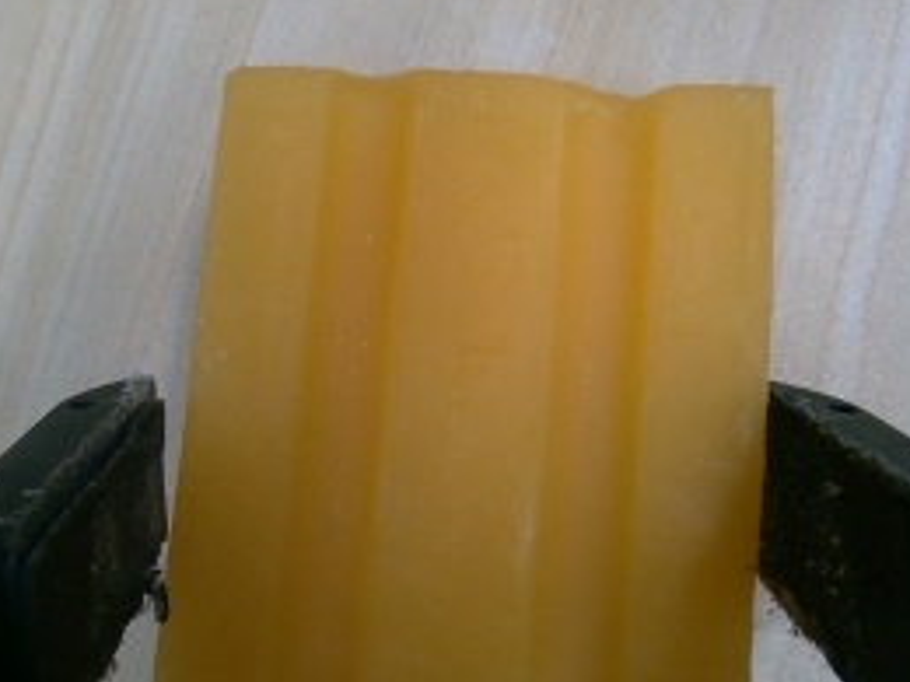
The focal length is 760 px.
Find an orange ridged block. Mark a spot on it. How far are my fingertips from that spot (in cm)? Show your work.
Where the fingertips would meet: pixel (446, 425), depth ~ 11.4 cm
Orange ridged block: pixel (467, 540), depth ~ 7.6 cm
Forward = object depth - fingertip depth = 7.6 - 11.4 = -3.8 cm
Right of the fingertips ~ -0.1 cm
Down from the fingertips ~ 0.9 cm
Total distance = sqrt(forward**2 + right**2 + down**2) = sqrt((-3.8)**2 + (-0.1)**2 + 0.9**2) = 3.9 cm
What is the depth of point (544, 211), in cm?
9.4
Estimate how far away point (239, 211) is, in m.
0.08
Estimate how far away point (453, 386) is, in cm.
7.8
